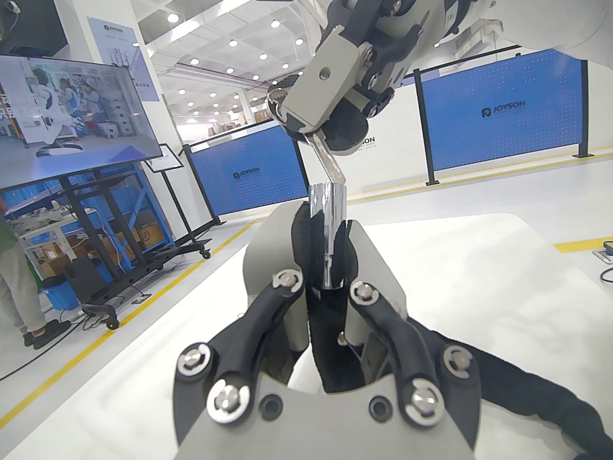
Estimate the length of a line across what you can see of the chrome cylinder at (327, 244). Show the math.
Actual size ≈ 5.0 cm
Endpoints: (327, 182), (327, 289)
Apparent size = 289 − 182 = 107 px
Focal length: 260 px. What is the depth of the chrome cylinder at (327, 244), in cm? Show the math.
Depth = focal length × actual size ÷ apparent size = 260 × 5.0 ÷ 107 = 12.1 cm
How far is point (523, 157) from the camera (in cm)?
268.4
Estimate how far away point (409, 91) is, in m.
2.672
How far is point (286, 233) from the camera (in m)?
0.108
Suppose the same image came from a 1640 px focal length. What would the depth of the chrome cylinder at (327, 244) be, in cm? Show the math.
Depth = focal length × actual size ÷ apparent size = 1640 × 5.0 ÷ 107 = 76.6 cm
